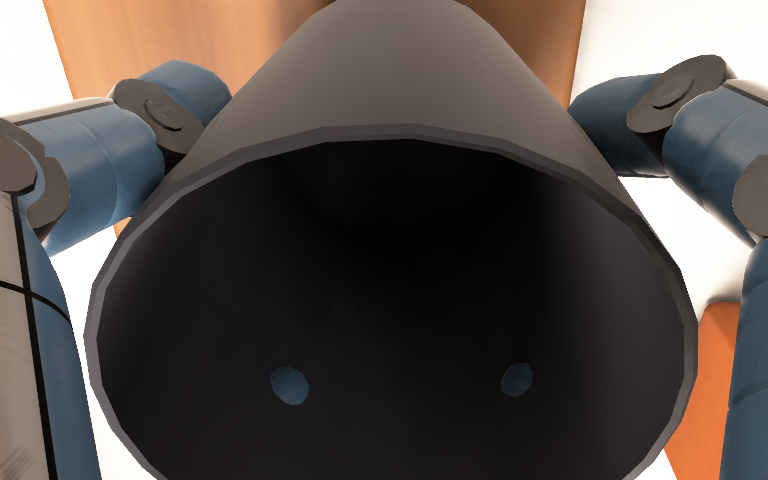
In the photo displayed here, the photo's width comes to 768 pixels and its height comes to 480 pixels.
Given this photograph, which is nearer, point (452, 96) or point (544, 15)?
point (452, 96)

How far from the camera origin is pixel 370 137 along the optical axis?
72 mm

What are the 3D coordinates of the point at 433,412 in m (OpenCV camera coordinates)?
(0.013, 0.046, 0.154)

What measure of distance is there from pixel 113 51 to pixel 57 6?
0.072 ft

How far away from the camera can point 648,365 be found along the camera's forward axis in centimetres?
10.7

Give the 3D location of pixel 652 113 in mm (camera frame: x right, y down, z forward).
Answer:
(42, -20, 91)

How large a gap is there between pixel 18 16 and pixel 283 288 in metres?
0.152

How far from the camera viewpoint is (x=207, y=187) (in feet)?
0.464

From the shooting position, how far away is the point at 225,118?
0.093m

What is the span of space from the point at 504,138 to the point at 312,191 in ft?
0.471

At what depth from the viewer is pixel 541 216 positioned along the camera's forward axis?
17.1cm

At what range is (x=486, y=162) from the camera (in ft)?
0.660

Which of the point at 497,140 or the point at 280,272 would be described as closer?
the point at 497,140

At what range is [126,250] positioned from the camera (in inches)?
3.23

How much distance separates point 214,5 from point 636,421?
181 mm

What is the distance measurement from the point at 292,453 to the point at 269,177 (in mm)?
92

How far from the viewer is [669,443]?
1.021 ft

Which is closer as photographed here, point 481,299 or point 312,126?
point 312,126

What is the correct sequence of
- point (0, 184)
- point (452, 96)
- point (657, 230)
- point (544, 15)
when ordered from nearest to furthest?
point (0, 184), point (452, 96), point (544, 15), point (657, 230)

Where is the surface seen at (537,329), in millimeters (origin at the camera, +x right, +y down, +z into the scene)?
(40, 23, 153)

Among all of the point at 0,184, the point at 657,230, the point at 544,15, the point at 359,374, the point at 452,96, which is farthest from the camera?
the point at 657,230

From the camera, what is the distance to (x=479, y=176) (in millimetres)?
204
